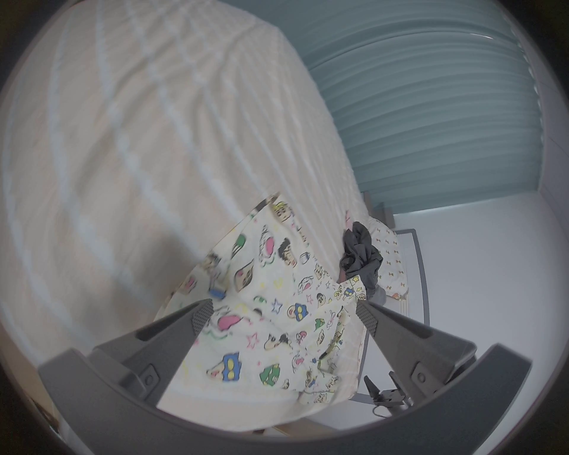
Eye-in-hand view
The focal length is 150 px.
- depth from camera for point (407,270)
Give it in centimetres. Number only.
= 104.9
- Point (160,126) vs point (195,104), which is nearer the lens?
= point (160,126)
- Can you measure point (195,104) to point (407,270)? Give it in centimetres. Number only.
= 156.8
- Looking at this photo, is point (292,354) or point (217,122) farther from where the picture was taken?
= point (292,354)
- How much more distant than point (230,145) is point (345,235)? Give it in centimetres. Number only.
= 39.7
